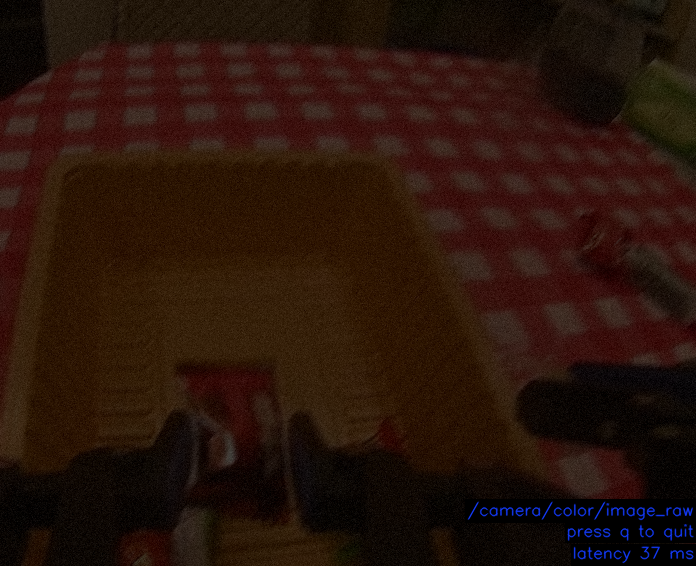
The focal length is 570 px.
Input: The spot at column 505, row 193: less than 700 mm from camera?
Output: yes
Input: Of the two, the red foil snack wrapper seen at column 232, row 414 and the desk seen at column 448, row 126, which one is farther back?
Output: the desk
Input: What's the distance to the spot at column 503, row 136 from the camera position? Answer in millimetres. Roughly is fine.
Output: about 575 mm
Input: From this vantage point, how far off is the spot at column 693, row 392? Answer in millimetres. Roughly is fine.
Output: about 159 mm
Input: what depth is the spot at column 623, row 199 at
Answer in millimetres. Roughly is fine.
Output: about 542 mm
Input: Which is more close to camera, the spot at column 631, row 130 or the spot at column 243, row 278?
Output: the spot at column 243, row 278
